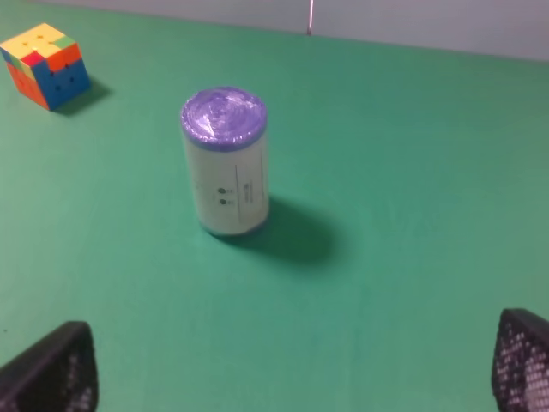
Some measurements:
Query: A pointer held at the can at pixel (225, 164) should indicate the puzzle cube at pixel (47, 64). Which way in the image does it aim horizontally, right or left?
Result: left
Query: Which way would a fan aimed from the puzzle cube at pixel (47, 64) at the can at pixel (225, 164) push the air, right or left as seen by the camera?
Result: right
